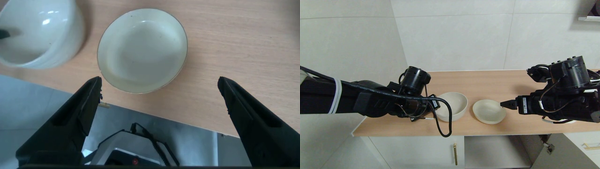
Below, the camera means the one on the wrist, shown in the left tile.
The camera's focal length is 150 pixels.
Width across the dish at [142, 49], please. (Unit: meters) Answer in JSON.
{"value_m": 0.146}
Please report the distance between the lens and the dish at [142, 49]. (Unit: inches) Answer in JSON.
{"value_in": 10.4}
